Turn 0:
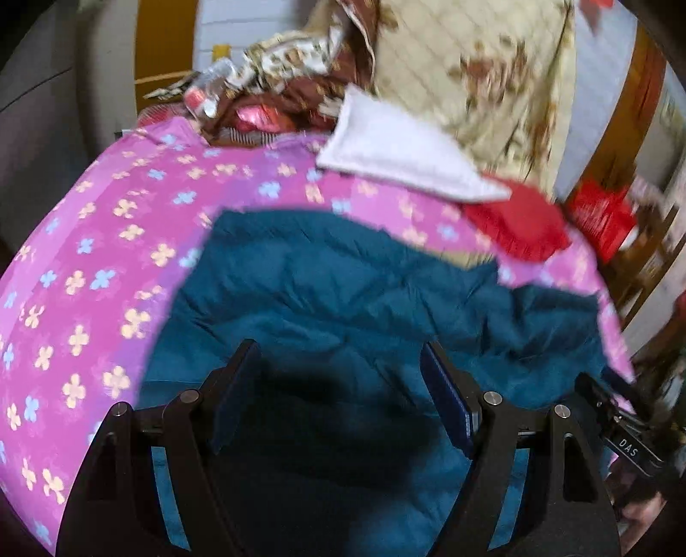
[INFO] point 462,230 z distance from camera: 47.4 cm.
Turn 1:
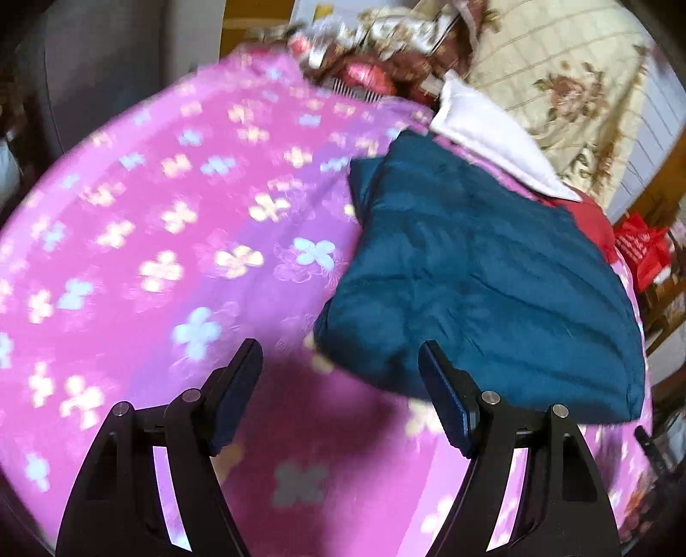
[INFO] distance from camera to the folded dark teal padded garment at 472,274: 17.7 cm.
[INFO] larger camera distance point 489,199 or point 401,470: Point 489,199.
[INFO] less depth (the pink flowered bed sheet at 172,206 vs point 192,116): The pink flowered bed sheet at 172,206.
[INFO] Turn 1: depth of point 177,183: 24.6 cm.
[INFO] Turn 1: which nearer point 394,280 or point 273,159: Point 394,280.
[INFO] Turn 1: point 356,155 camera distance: 34.5 cm.
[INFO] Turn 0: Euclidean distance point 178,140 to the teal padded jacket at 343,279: 64.7 cm.
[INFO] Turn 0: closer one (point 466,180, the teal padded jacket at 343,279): The teal padded jacket at 343,279.
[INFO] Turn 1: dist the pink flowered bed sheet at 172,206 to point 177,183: 4.0 cm.
